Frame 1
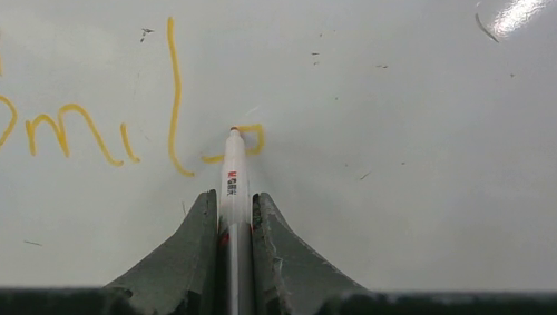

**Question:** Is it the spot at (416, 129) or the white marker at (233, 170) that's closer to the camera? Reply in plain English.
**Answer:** The white marker at (233, 170) sits closer.

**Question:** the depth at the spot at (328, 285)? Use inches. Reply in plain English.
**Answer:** Approximately 3.1 inches.

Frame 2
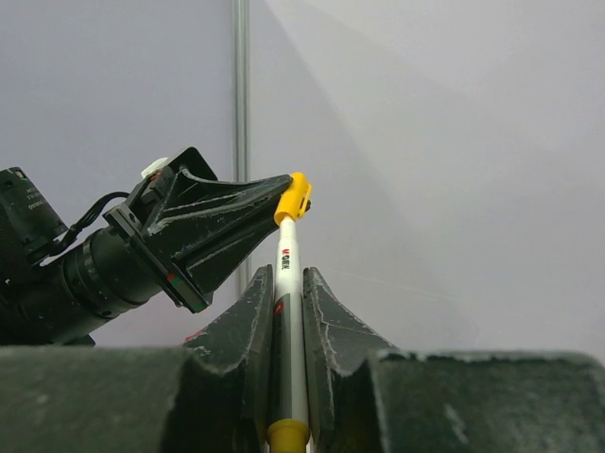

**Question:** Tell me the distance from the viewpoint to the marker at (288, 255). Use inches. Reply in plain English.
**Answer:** 6.5 inches or so.

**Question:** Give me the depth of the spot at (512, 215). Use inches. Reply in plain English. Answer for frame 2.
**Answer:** Around 26.6 inches.

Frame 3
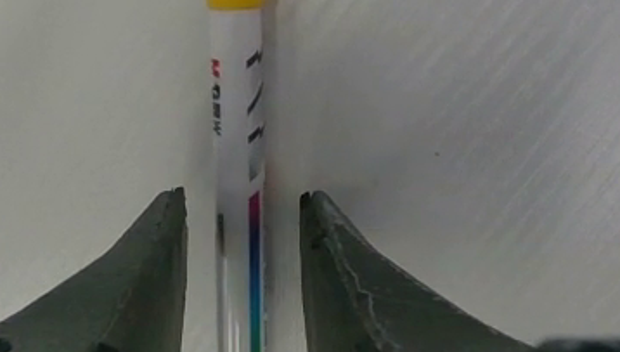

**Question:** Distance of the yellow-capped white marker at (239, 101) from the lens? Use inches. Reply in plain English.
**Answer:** It's 5.6 inches away.

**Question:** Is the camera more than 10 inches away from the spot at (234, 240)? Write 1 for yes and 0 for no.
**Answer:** 0

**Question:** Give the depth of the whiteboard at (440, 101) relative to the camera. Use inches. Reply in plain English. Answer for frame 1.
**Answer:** That's 7.9 inches.

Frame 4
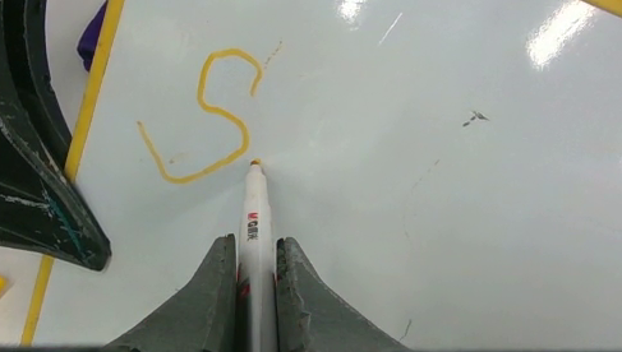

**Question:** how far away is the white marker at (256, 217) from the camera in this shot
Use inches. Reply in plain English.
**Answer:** About 6.4 inches from the camera.

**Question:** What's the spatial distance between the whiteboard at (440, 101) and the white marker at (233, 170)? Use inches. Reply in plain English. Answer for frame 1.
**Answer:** 3.6 inches

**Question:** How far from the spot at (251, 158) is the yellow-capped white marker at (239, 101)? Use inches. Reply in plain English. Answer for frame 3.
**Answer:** I get 0.5 inches.

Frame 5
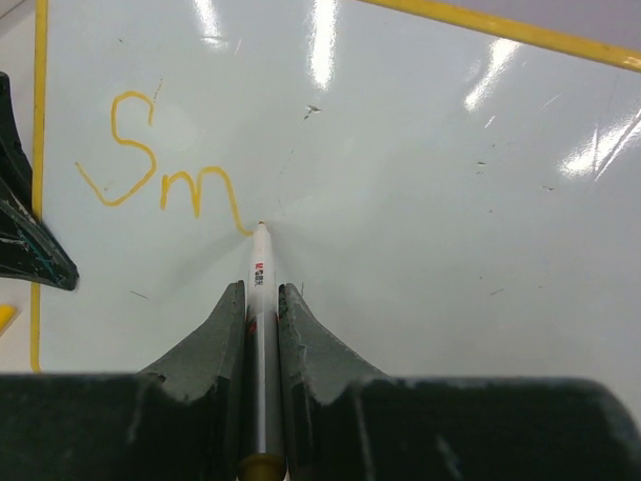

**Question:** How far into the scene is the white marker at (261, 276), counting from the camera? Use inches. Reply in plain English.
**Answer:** It's roughly 6.2 inches from the lens.

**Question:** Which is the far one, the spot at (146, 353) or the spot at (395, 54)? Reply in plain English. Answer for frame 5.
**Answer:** The spot at (146, 353), by depth.

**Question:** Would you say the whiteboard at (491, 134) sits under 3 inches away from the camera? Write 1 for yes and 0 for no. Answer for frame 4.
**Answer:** 0

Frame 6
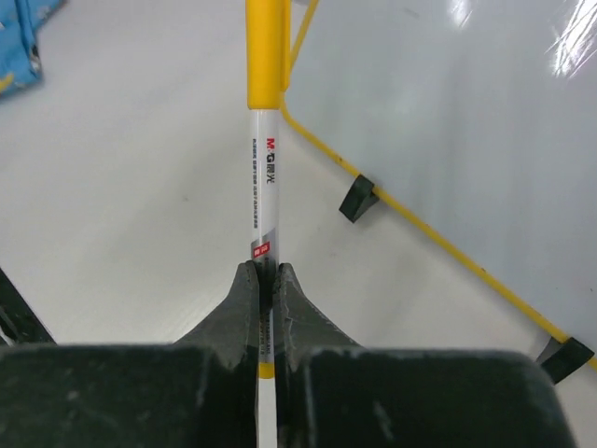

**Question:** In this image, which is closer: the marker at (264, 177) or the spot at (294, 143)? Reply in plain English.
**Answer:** The marker at (264, 177) is nearer the lens.

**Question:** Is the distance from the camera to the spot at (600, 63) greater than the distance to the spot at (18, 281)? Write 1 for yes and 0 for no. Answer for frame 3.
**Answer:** 0

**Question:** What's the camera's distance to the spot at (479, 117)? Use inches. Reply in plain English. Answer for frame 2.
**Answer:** The camera is 26.9 inches from the spot at (479, 117).

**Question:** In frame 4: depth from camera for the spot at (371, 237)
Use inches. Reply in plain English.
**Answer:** I'd say 7.7 inches.

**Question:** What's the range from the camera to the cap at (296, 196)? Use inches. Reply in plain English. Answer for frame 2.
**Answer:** About 8.6 inches.

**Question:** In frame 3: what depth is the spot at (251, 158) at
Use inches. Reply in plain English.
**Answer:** Roughly 5.7 inches from the viewpoint.

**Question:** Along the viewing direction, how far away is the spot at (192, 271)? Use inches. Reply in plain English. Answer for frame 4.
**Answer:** Its depth is about 8.8 inches.

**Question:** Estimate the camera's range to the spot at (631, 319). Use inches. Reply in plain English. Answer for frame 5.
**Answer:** 8.4 inches or so.

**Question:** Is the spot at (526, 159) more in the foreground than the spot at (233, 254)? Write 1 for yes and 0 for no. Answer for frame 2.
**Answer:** 0

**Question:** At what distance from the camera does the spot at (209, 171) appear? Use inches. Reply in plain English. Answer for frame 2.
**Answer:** Approximately 14.0 inches.

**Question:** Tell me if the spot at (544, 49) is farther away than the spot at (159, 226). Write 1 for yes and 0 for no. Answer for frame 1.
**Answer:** 0

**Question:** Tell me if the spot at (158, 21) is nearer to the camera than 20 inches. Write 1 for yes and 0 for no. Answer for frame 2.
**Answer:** 0

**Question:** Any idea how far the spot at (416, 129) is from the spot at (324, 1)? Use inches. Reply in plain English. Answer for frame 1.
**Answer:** Approximately 2.6 inches.

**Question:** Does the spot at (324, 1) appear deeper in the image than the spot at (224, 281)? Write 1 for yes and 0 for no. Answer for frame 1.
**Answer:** 1

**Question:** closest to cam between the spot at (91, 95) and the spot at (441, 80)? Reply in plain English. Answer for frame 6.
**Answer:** the spot at (441, 80)

